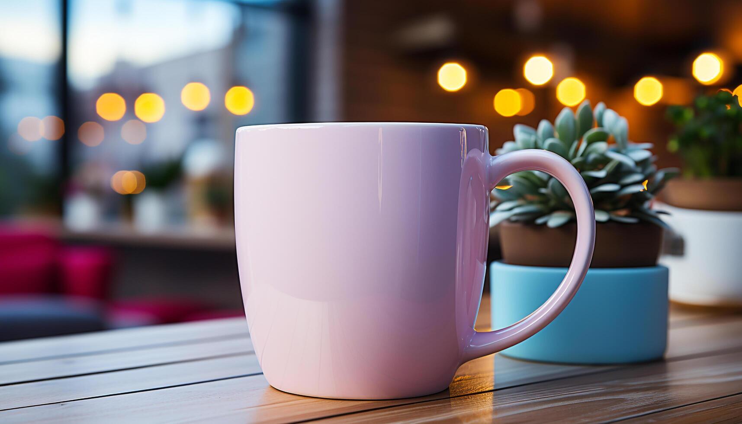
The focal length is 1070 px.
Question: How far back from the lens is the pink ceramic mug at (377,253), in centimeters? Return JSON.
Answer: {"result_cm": 38.6}

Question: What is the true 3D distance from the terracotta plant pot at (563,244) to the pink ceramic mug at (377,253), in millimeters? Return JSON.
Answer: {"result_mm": 117}

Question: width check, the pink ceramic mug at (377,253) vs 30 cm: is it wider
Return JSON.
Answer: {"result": false}

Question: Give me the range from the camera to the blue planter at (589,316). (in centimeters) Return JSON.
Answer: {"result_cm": 45.9}

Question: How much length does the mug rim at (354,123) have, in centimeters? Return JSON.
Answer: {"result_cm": 9.0}

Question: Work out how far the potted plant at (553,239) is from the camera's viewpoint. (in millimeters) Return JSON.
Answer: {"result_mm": 471}

